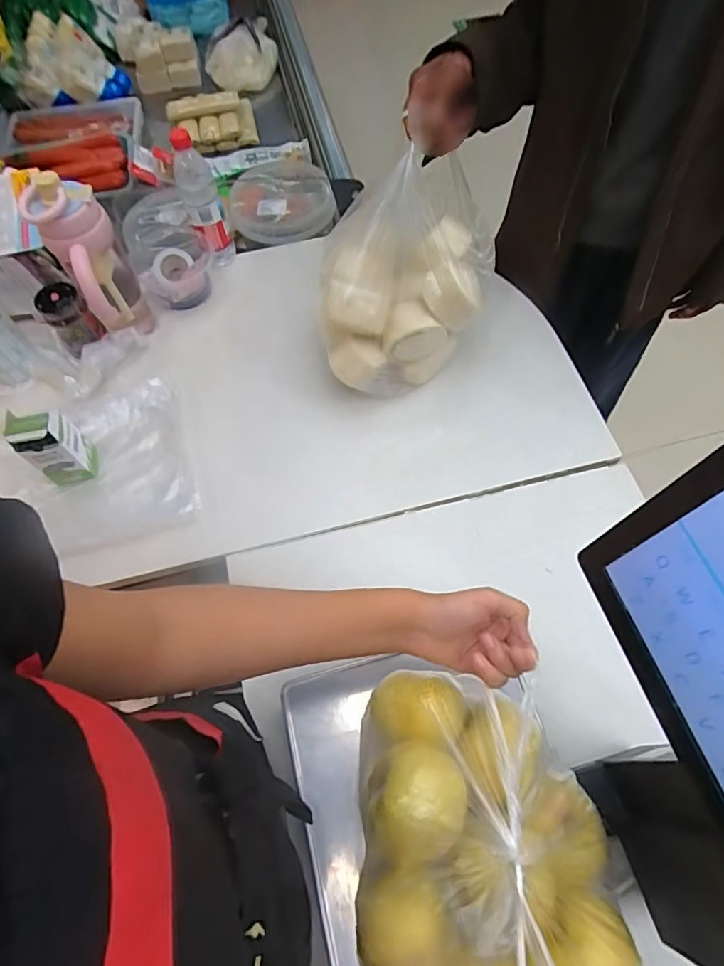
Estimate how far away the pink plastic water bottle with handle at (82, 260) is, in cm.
80.9
